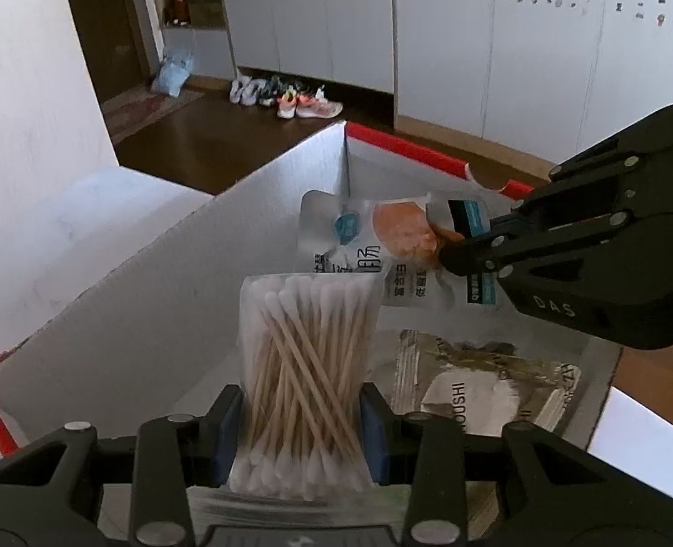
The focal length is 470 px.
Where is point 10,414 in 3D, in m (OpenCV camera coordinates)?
(-0.151, 0.066, 0.172)

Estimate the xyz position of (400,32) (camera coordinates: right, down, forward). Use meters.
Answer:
(0.274, -0.980, 1.723)

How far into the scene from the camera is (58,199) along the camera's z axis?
471 millimetres

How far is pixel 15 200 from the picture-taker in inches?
38.54

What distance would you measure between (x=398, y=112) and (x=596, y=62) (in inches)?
35.65

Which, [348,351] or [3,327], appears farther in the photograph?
[3,327]

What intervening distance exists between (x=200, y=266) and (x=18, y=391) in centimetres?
12.0

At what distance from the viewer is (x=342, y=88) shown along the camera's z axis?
2.197 metres

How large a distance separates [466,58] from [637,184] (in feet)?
5.659

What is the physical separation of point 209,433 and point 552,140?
1837 millimetres

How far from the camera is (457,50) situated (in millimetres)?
1635

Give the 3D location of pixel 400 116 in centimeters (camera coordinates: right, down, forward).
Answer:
(29.1, -69.2, 198.1)

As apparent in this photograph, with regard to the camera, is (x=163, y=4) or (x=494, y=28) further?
(x=163, y=4)

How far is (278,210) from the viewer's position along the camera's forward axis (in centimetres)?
28.9

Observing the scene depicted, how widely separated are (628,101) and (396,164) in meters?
1.550

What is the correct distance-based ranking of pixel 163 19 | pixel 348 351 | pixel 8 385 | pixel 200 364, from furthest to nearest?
pixel 163 19, pixel 200 364, pixel 8 385, pixel 348 351

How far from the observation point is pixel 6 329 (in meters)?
0.333

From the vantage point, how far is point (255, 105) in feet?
7.732

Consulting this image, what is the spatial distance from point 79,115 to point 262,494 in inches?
48.28

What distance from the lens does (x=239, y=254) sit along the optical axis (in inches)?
10.83

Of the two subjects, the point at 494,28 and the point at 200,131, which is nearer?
the point at 494,28

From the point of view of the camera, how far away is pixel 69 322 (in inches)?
7.57

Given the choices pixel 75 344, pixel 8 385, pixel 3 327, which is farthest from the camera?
pixel 3 327
